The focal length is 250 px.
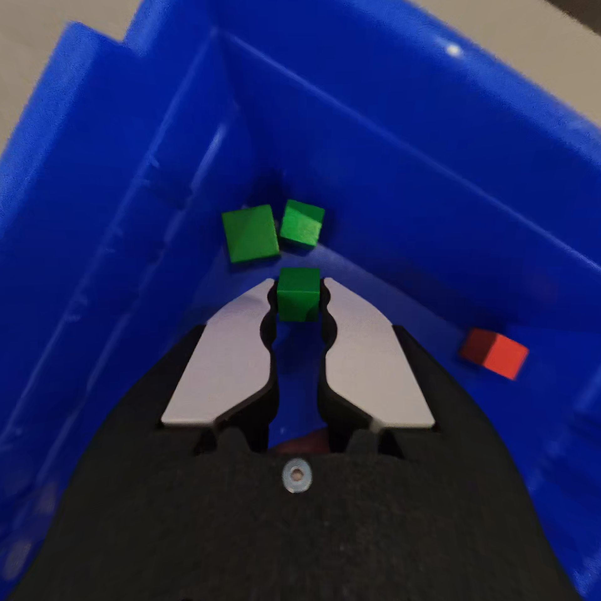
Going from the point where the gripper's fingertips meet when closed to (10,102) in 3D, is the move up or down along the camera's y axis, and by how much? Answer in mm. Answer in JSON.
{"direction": "up", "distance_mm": 100}

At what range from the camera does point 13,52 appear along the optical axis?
13.8cm

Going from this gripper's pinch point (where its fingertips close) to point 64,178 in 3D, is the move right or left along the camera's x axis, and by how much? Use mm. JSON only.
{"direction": "left", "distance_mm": 53}

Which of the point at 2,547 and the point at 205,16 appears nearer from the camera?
the point at 205,16

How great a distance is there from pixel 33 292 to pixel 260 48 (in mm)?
89

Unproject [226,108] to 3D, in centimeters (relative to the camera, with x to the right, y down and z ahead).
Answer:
(-2.7, -7.1, 9.3)

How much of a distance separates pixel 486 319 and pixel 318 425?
5.01 inches

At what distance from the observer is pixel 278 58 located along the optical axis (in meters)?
0.071

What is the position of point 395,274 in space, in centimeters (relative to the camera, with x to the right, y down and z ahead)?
(5.8, -1.6, 15.5)

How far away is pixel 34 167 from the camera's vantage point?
52mm

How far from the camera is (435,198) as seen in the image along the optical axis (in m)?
0.090

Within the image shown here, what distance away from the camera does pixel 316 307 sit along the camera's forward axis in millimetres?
120

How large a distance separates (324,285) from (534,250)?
78mm

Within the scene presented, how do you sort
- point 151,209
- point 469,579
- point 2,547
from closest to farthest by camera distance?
point 469,579 → point 151,209 → point 2,547

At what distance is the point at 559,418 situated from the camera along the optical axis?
120mm

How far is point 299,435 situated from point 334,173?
0.152 metres

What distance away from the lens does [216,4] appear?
0.065 metres

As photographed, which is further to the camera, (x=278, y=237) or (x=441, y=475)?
(x=278, y=237)

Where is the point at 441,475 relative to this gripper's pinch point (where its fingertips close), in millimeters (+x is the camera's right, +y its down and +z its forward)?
(30, 46, -91)

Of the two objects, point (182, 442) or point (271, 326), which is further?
point (271, 326)

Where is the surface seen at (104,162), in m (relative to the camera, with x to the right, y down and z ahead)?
(-0.049, -0.035, 0.063)

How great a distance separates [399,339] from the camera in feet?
0.288

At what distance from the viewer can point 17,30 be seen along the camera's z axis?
137 mm

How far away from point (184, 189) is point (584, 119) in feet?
0.369

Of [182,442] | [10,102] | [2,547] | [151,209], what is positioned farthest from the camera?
[10,102]

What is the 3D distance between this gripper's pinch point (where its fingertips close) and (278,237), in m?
0.032

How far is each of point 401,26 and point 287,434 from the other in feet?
0.600
